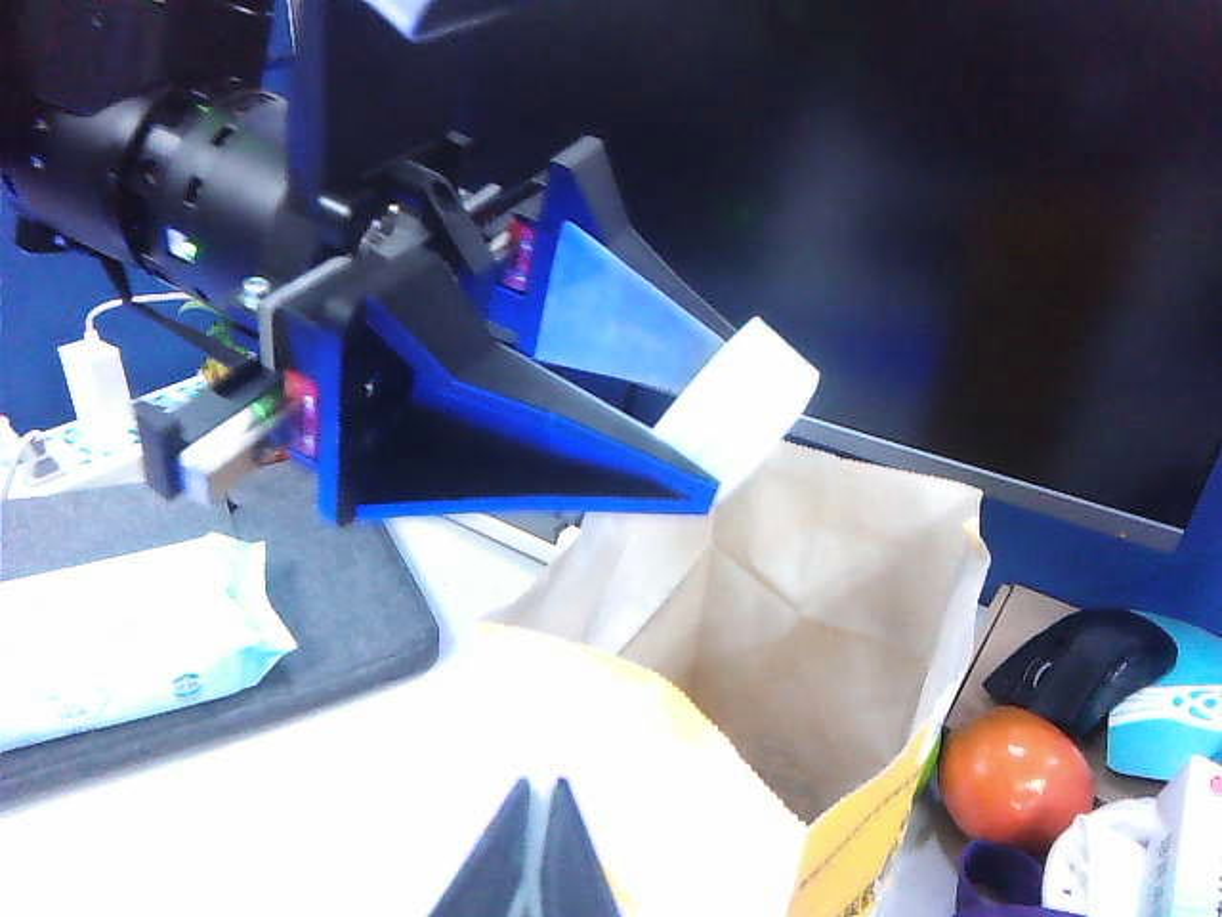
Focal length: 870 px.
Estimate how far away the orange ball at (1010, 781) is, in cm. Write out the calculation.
Physical size ≈ 7.3 cm
Endpoints: (961, 827), (1062, 734)
Apparent size = sqrt((1062 - 961)^2 + (827 - 734)^2) = 137 px
Depth = focal length * physical size / apparent size = 870 * 7.3 / 137 = 46.4 cm
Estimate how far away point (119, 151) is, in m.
0.206
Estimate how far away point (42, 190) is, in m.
0.219
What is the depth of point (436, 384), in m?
0.187
